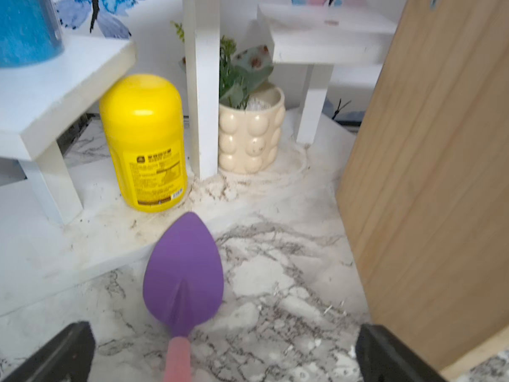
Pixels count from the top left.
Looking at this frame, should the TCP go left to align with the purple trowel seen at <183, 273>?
yes
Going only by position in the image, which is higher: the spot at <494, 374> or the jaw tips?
the jaw tips
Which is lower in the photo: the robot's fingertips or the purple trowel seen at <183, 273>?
the robot's fingertips
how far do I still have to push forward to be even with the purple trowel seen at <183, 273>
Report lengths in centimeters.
about 12.7 cm
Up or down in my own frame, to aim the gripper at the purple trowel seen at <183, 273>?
down
